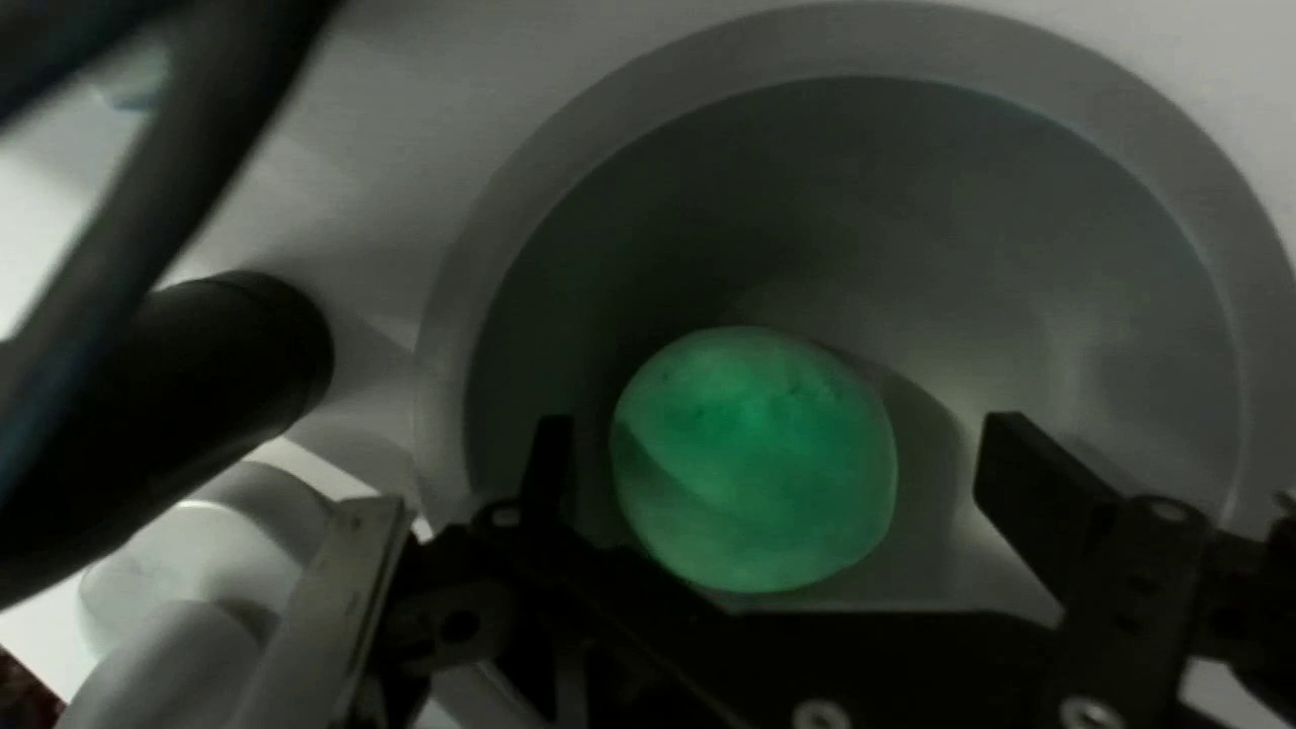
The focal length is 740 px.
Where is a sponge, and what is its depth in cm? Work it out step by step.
Position in the image: (754, 460)
Edge pixels: (612, 466), (897, 452)
Size in the image = sqrt((897 - 612)^2 + (466 - 452)^2) = 285 px
Actual size ≈ 5.6 cm
Distance from the camera = focal length * actual size / size in the image = 740 * 5.6 / 285 = 14.5 cm
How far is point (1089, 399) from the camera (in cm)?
14.6
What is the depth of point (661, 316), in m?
0.15
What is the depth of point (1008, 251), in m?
0.14
